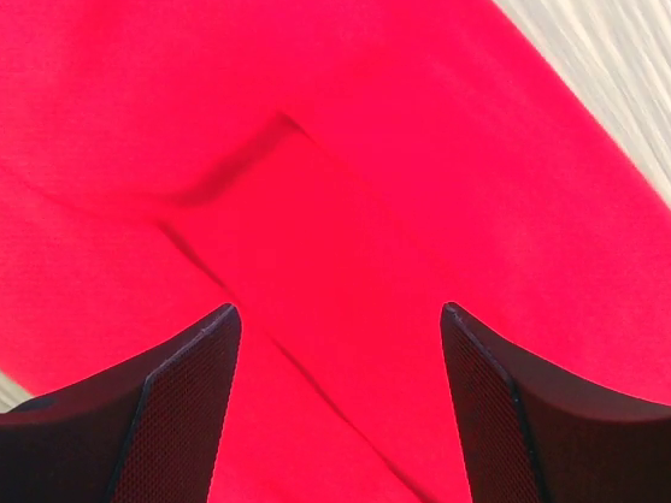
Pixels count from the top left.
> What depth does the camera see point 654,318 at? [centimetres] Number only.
23.8
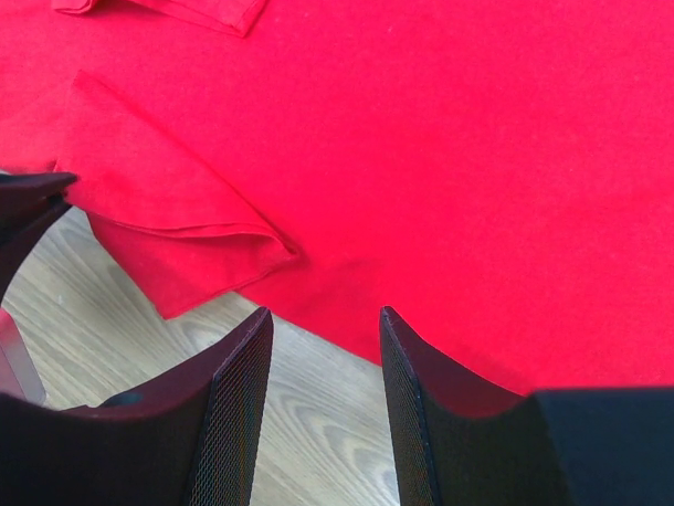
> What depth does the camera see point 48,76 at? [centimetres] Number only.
29.3
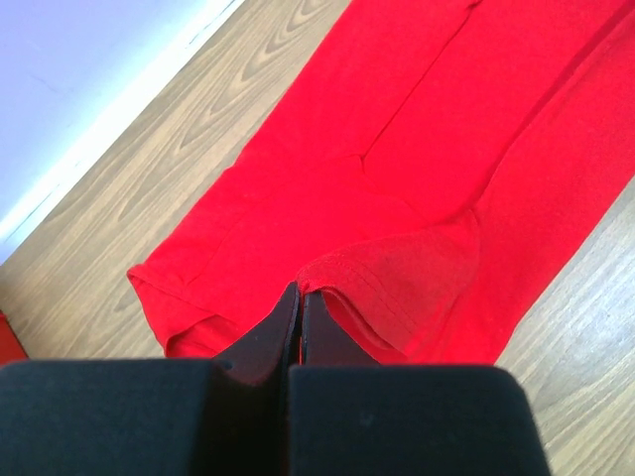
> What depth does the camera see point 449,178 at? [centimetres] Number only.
32.4
